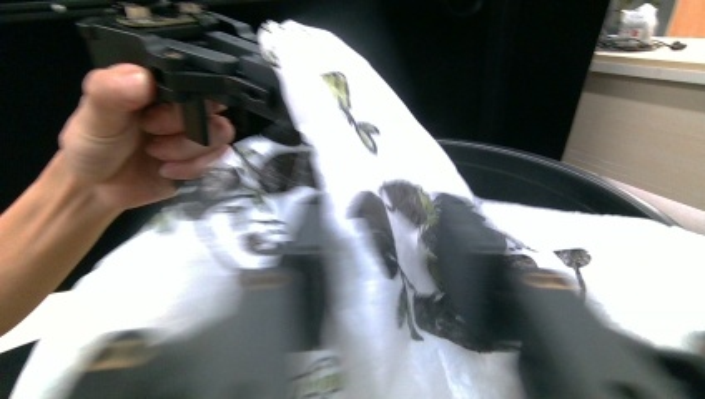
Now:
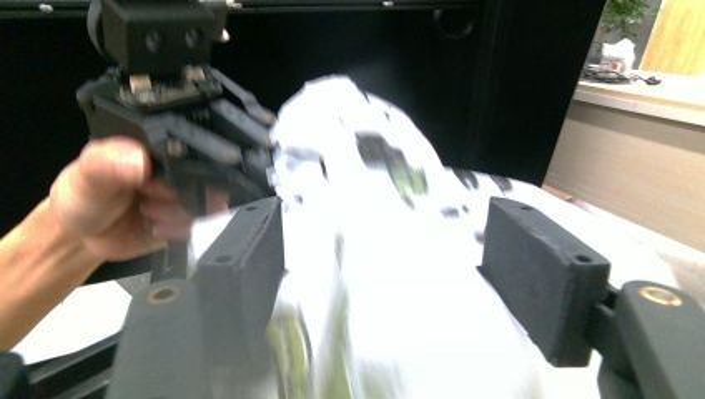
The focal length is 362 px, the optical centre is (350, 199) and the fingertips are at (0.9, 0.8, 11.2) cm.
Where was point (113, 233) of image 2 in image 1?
[123, 179]
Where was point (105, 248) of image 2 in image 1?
[117, 196]
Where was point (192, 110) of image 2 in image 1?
[187, 40]
